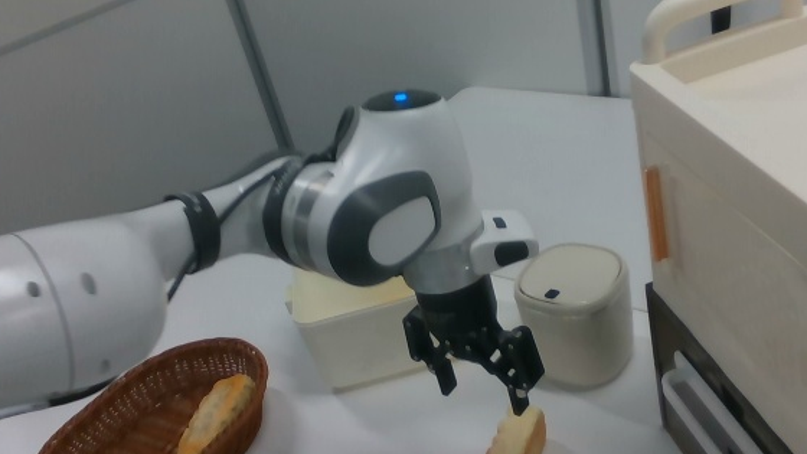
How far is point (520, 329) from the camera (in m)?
0.83
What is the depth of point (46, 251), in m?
0.54
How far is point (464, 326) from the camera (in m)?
0.82
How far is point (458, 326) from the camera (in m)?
0.82
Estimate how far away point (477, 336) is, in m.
0.85
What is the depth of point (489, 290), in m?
0.83
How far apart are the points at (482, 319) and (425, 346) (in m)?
0.12
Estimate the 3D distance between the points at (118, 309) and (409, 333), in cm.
40.0
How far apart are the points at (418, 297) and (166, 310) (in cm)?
28.5
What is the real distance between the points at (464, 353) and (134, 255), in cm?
39.2
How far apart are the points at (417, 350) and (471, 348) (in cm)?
8.7
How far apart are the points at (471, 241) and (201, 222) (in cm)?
23.4
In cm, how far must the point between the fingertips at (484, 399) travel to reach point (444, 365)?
5.6
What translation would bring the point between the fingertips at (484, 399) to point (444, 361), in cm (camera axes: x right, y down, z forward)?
-4.2, -4.0, 1.0
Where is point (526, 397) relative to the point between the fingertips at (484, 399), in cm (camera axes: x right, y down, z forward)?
3.9, -1.0, -4.4
